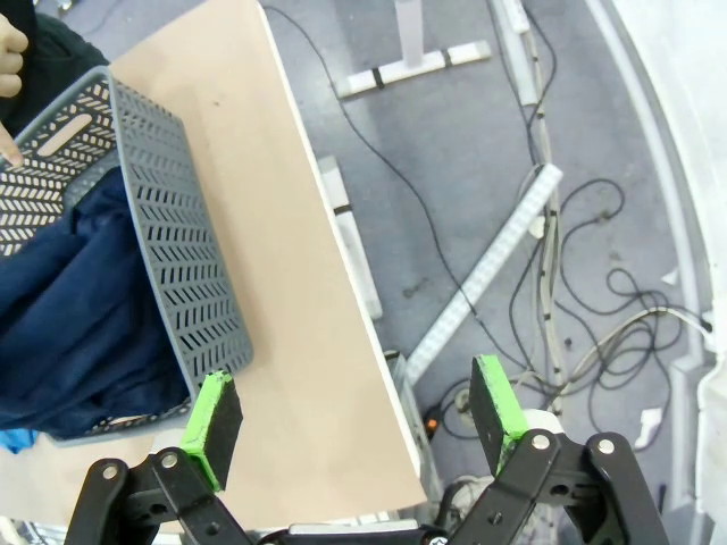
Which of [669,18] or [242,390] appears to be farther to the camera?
[669,18]

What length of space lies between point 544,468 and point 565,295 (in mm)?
1256

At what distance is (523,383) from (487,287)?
330mm

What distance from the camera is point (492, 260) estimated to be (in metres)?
1.208

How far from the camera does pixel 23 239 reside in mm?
344

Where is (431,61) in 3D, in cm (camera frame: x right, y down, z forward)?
(21.4, -69.8, 117.1)

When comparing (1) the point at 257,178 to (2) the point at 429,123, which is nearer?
(1) the point at 257,178

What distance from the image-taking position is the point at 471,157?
1.207 m

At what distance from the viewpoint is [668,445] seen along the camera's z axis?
44.80 inches

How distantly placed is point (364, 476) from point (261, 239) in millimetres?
255

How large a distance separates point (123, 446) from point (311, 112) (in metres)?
1.145

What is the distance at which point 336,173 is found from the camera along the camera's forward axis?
1.275 metres

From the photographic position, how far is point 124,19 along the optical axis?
1310mm

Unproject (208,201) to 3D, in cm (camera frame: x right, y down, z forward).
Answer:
(-15.4, -8.1, 38.7)

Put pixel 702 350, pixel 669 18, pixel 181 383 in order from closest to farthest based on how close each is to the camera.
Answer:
1. pixel 181 383
2. pixel 669 18
3. pixel 702 350

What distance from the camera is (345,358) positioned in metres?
0.378

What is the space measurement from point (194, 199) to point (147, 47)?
8.75 inches

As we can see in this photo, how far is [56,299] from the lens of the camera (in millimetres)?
258

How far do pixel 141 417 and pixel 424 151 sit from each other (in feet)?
3.650

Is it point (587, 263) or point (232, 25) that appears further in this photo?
point (587, 263)

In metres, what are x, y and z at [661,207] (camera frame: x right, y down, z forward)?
(0.985, -0.250, 1.102)

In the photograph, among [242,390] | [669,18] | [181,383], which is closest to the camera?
[181,383]

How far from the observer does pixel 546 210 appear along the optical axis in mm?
1178
